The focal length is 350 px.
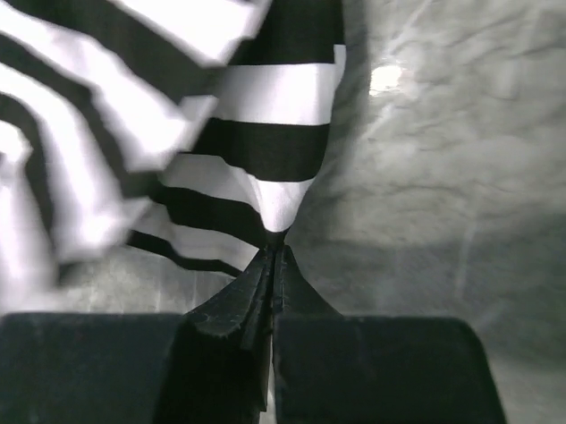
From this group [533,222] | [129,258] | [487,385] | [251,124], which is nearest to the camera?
[487,385]

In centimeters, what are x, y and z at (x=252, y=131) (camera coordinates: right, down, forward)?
(-1.2, -3.1, 13.4)

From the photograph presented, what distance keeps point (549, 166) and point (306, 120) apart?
0.079m

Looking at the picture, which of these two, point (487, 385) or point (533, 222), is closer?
point (487, 385)

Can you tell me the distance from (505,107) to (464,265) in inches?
2.16

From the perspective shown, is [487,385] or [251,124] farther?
[251,124]

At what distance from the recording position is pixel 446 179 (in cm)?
12.1

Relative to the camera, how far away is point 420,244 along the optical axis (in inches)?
5.18

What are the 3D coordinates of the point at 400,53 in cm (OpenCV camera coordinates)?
(4.0, -5.5, 11.9)

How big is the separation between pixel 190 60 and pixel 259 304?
8.3 cm

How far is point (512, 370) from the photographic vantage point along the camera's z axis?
12.5cm

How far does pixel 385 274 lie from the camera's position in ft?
0.465

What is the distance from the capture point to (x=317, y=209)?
0.150 metres

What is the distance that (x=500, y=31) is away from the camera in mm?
104

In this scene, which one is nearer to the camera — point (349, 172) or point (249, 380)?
point (249, 380)

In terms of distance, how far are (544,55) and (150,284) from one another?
0.736 feet

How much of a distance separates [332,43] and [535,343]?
0.125 m

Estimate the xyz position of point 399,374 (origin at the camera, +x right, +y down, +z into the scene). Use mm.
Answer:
(10, 14, 30)

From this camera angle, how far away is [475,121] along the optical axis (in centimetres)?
11.3

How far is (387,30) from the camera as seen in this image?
12.0 centimetres

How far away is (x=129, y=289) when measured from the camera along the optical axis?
9.44 inches

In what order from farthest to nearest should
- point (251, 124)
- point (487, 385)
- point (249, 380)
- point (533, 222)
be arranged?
point (251, 124) > point (533, 222) > point (249, 380) > point (487, 385)

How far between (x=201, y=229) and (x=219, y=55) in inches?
3.38
